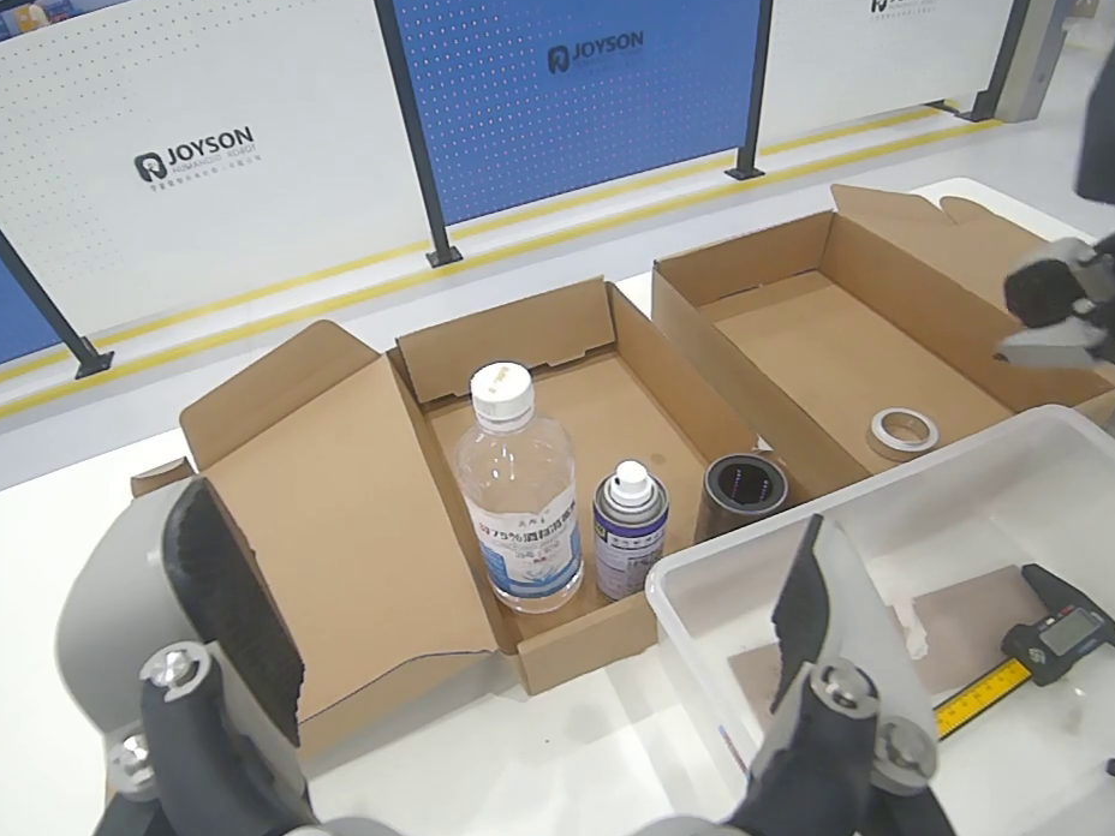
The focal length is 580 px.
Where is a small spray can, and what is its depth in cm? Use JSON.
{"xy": [625, 530], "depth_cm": 33.5}
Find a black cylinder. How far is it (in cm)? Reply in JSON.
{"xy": [737, 495], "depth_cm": 37.8}
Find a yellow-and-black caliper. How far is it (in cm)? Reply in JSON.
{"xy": [1044, 645], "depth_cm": 32.5}
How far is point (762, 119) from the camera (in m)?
2.477
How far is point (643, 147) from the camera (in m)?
2.410
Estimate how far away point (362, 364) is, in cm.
51.0
